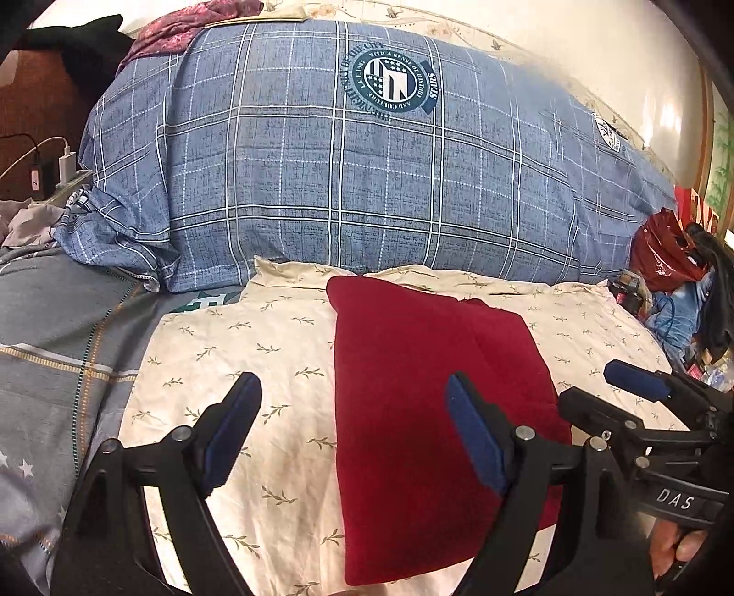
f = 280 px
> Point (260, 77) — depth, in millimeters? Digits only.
309
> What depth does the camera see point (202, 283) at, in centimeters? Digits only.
38.6
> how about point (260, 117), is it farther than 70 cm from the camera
no
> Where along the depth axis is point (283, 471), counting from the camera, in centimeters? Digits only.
17.7
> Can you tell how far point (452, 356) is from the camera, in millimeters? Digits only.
199
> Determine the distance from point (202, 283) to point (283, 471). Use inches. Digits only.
12.3
